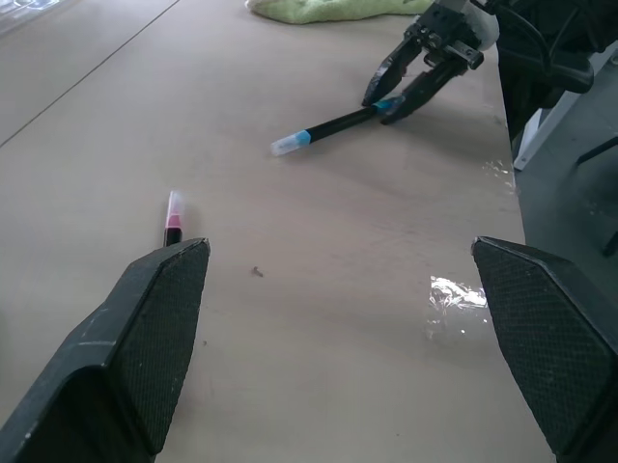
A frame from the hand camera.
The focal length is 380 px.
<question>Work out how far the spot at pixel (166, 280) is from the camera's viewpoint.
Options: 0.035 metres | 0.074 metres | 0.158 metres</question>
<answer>0.074 metres</answer>
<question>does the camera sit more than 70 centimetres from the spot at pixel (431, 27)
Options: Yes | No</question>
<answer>No</answer>
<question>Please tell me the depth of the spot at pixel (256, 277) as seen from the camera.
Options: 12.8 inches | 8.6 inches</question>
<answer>8.6 inches</answer>
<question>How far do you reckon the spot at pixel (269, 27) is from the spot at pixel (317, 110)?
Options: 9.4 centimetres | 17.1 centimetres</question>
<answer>17.1 centimetres</answer>
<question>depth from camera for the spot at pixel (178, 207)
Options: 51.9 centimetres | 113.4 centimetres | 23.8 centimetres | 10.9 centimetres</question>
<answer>23.8 centimetres</answer>
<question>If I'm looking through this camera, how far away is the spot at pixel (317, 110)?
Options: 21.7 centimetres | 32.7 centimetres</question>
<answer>32.7 centimetres</answer>
